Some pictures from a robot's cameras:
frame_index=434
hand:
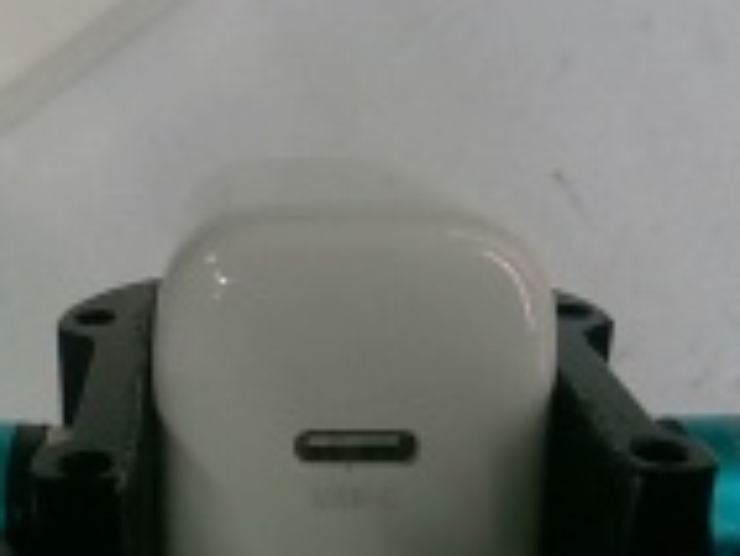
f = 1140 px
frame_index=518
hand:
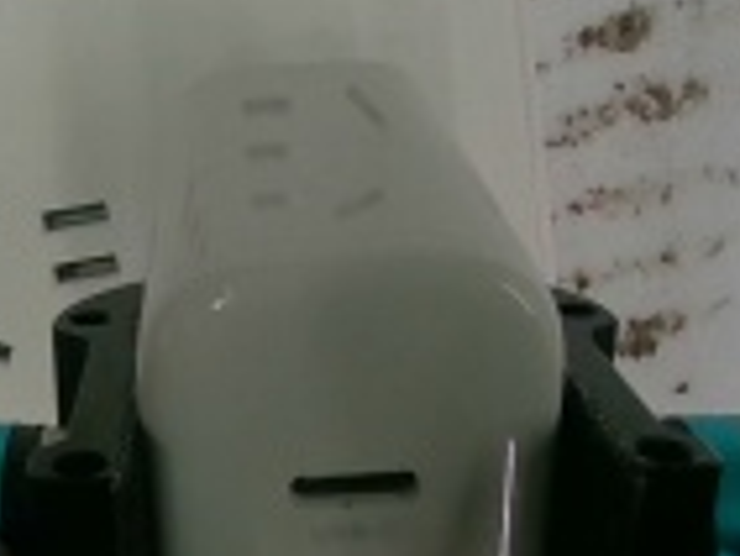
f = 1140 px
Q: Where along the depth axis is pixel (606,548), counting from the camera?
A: 83 millimeters
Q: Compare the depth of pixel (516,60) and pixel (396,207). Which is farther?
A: pixel (516,60)
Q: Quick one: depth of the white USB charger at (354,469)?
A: 84 millimeters
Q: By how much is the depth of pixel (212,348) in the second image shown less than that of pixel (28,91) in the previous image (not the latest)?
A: 161 millimeters
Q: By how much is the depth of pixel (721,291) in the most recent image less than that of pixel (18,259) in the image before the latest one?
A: 74 millimeters
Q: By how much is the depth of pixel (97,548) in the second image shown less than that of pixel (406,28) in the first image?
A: 200 millimeters
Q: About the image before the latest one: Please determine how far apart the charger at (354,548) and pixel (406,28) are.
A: 201 millimeters
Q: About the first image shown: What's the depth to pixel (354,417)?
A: 88 millimeters
